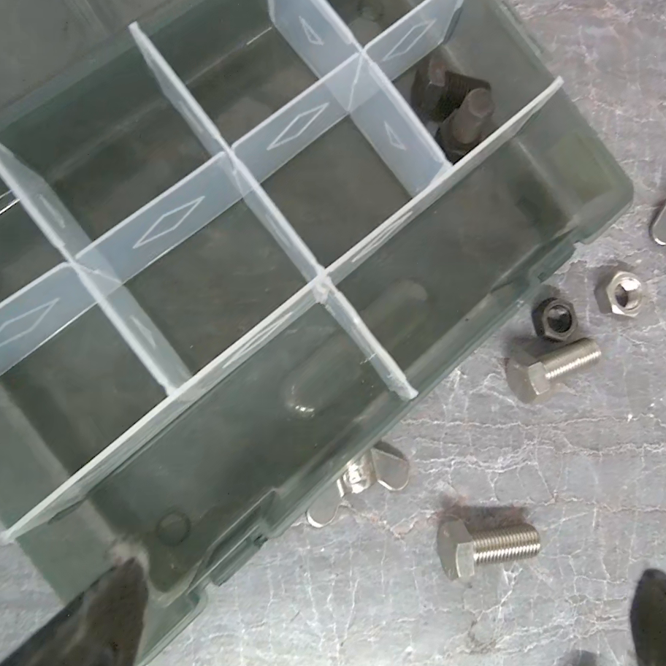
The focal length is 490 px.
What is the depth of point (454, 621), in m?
0.252
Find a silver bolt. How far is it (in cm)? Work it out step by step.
Position in the image: (513, 542)
Edges: (438, 549), (540, 549)
Span in the image = 540 - 438 = 102 px
True span ≈ 5.4 cm
Distance from the camera = focal length * true span / span in the image = 490 * 5.4 / 102 = 25.9 cm
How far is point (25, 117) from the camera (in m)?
0.205
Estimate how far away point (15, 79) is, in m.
0.245
